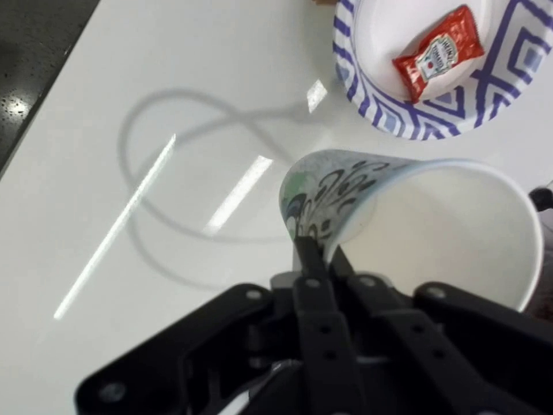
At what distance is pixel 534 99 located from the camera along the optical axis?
0.35 metres

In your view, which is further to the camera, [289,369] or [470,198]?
[470,198]

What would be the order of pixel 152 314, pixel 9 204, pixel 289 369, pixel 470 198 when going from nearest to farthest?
pixel 289 369 → pixel 470 198 → pixel 9 204 → pixel 152 314

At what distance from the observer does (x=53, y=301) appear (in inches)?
13.97

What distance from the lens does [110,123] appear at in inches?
11.78

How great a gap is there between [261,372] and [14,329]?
0.34m

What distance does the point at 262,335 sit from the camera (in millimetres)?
121

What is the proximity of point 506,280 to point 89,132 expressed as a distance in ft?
0.89

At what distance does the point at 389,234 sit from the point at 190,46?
0.18m

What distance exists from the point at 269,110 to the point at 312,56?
0.160 feet

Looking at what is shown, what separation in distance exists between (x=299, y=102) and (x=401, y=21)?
0.09m

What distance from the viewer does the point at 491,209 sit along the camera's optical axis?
18.2 centimetres

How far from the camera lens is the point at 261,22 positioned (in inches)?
11.44

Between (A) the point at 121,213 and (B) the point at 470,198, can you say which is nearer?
(B) the point at 470,198

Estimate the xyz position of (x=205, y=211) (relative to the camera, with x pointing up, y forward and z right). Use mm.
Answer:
(-3, 342, -59)

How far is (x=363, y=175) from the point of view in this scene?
0.16m

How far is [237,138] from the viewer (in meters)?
0.32

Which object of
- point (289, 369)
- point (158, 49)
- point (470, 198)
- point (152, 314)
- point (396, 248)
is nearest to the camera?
point (289, 369)

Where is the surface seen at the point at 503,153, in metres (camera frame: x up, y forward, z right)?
(0.045, 0.366, 0.187)

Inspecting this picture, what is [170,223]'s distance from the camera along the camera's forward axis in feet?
1.12

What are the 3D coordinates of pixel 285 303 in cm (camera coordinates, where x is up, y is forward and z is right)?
(-2.8, 12.5, 0.2)

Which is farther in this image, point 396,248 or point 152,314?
point 152,314
